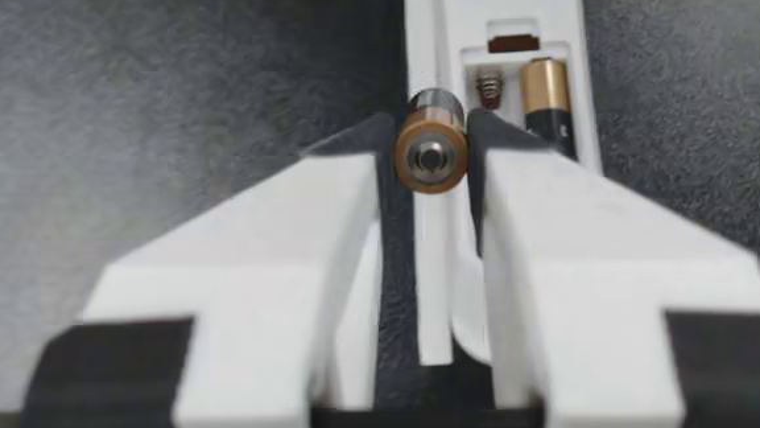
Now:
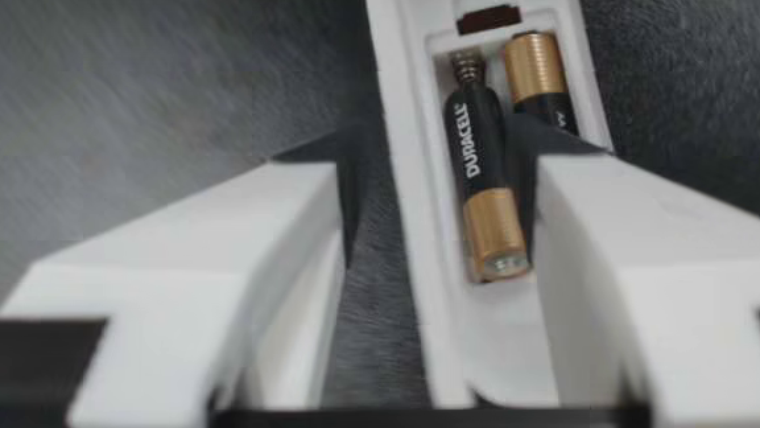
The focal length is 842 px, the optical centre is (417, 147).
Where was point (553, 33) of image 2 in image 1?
[564, 62]
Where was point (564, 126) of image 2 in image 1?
[564, 136]
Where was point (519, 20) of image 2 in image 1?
[538, 48]
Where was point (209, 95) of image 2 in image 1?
[258, 78]
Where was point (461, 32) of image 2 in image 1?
[490, 50]
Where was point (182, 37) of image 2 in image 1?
[241, 26]
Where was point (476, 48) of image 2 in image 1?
[500, 65]
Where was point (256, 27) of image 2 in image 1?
[307, 26]
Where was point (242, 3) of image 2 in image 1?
[296, 4]
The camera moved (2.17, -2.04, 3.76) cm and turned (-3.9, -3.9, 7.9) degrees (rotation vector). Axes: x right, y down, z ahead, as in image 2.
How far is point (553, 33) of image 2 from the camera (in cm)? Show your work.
In image 1: (564, 62)
Lens distortion: small
Without the rotation = (564, 62) rotated by (3.9, 3.9, -7.9) degrees = (608, -22)
Disparity in x = 608 - 553 = 55 px
Pixels from centre = 608 - 417 = 191 px
Depth = (focal length × move right - pixels from centre × move ahead) / disparity = (842 × 2.17 - 191 × 3.76) / 55 = (1827.14 - 718.16) / 55 = 1108.98 / 55 = 20.2 cm
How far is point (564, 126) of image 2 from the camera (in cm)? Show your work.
In image 1: (564, 136)
Lens distortion: small
Without the rotation = (564, 136) rotated by (3.9, 3.9, -7.9) degrees = (617, 54)
Disparity in y = 54 - 126 = -72 px
Pixels from centre = 54 - 147 = -93 px
Depth = (focal length × move down - pixels from centre × move ahead) / disparity = (842 × (-2.04) - (-93) × 3.76) / (-72) = (-1717.68 - (-349.68)) / (-72) = -1368 / (-72) = 19.0 cm
